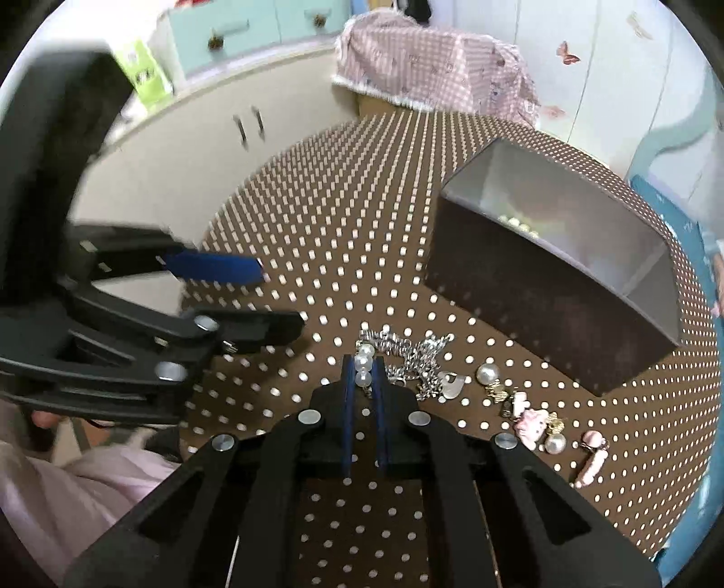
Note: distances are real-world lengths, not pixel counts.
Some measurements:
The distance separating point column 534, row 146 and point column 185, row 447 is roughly 466 mm.
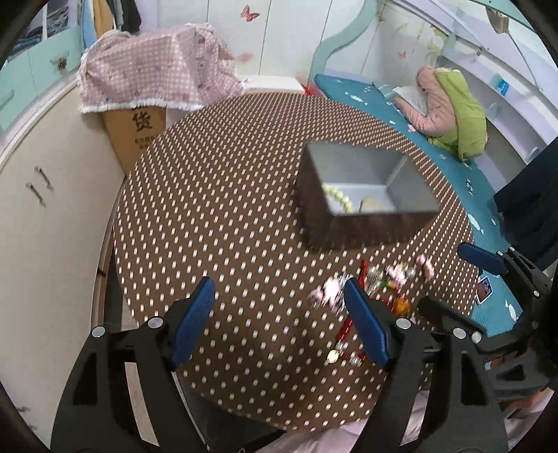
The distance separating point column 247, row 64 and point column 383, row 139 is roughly 1343 mm.
